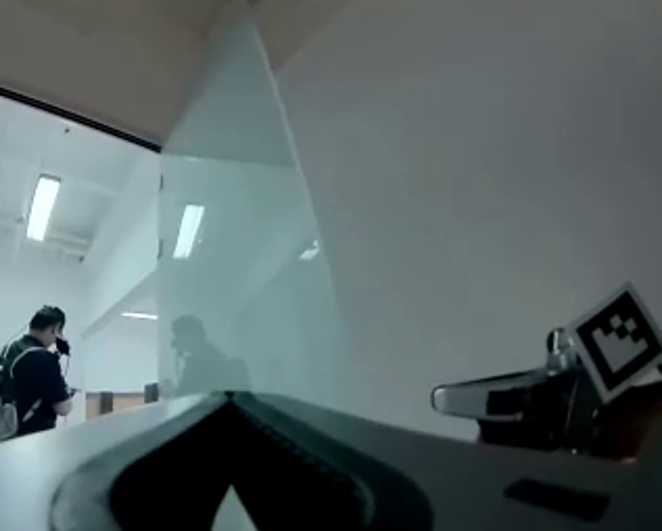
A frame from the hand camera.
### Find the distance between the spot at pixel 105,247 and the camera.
~315 cm

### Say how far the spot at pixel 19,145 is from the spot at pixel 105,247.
~159 cm

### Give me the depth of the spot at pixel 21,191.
~230 cm

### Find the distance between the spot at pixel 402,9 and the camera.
~93 cm

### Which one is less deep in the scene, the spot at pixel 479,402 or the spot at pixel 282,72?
the spot at pixel 479,402

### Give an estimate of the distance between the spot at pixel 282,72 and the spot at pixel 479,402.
~147 cm

